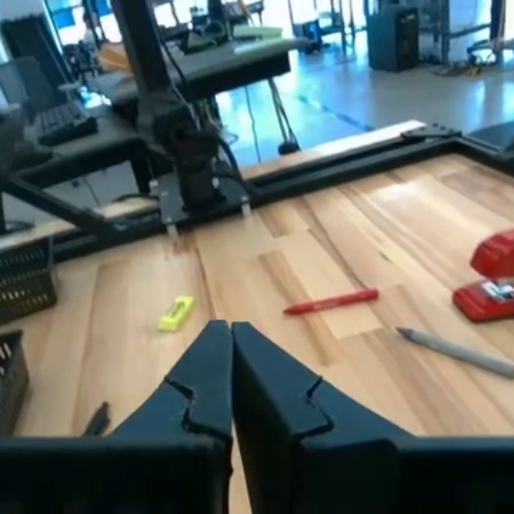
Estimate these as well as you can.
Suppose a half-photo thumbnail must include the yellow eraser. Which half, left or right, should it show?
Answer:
Left.
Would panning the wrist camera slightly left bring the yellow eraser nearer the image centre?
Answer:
Yes.
